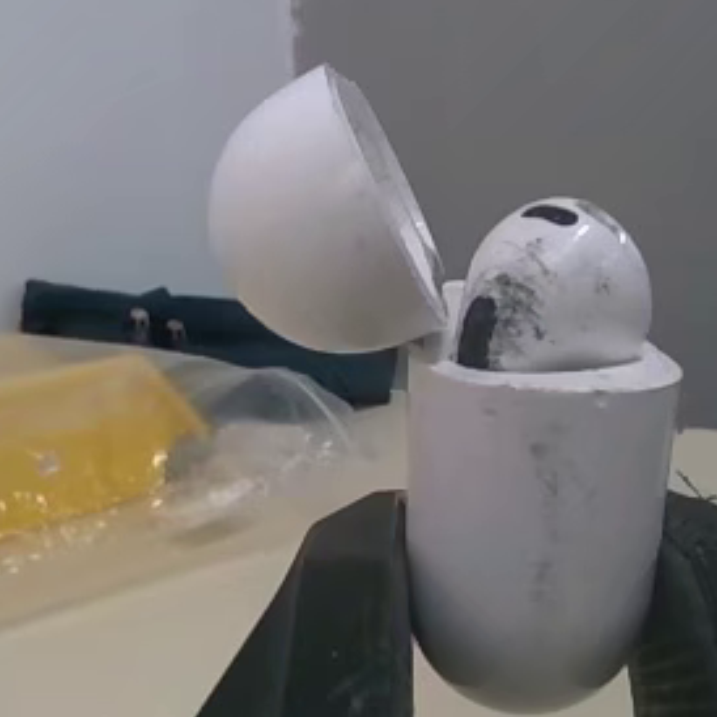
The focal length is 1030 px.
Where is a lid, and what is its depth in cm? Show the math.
Position in the image: (323, 244)
Opposite edges: (258, 109), (376, 345)
Apparent size = sqrt((376 - 258)**2 + (345 - 109)**2) = 264 px
True size ~ 2.0 cm
Depth = focal length * true size / apparent size = 1030 * 2.0 / 264 = 7.8 cm
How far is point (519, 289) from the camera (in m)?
0.077
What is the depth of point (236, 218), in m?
0.078
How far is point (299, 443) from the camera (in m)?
0.535
